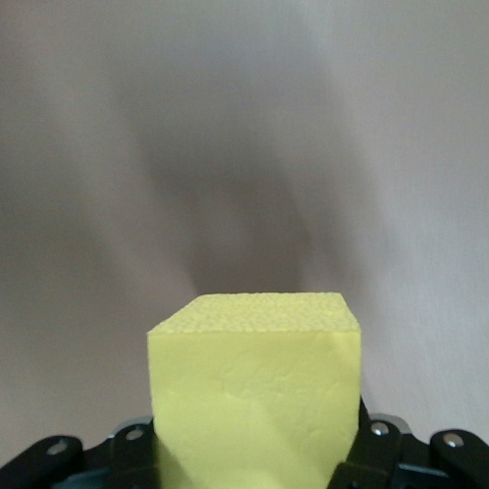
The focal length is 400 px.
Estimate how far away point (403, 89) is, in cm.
22.4
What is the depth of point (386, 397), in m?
0.24
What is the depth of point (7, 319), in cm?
26.8
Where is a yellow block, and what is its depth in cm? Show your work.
Pixel: (254, 372)
Endpoints: (151, 391), (359, 391)
Size in the image = 359 - 151 = 208 px
Physical size ≈ 5.6 cm
Depth = focal length · physical size / size in the image = 400 · 5.6 / 208 = 10.8 cm
